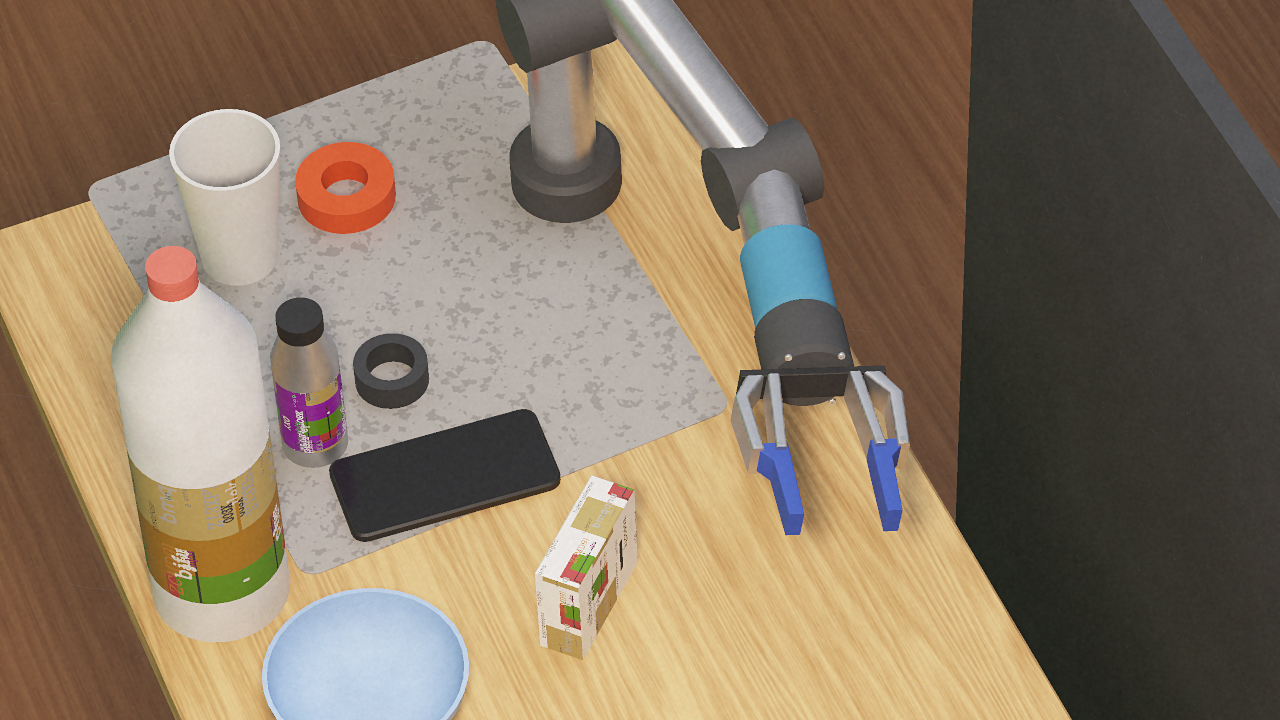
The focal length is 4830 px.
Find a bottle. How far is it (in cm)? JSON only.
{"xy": [200, 456], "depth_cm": 290.9}
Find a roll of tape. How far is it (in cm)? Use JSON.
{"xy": [386, 353], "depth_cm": 318.7}
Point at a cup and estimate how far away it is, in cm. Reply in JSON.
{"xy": [230, 192], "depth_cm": 315.5}
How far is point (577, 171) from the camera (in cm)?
325.1
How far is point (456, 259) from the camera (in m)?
3.251
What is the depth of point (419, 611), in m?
3.017
